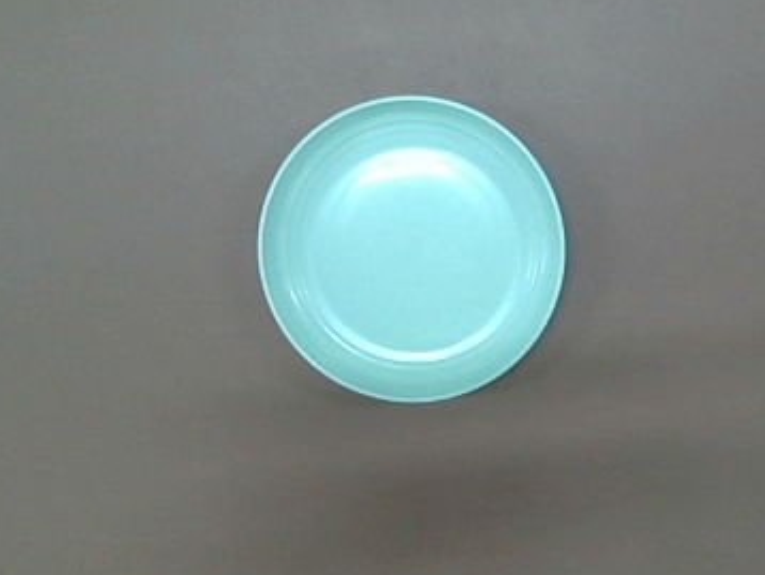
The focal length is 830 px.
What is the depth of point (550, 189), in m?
0.523
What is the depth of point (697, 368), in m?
0.568
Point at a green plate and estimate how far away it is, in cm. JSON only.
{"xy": [411, 251], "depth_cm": 55.2}
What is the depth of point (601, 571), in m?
0.589
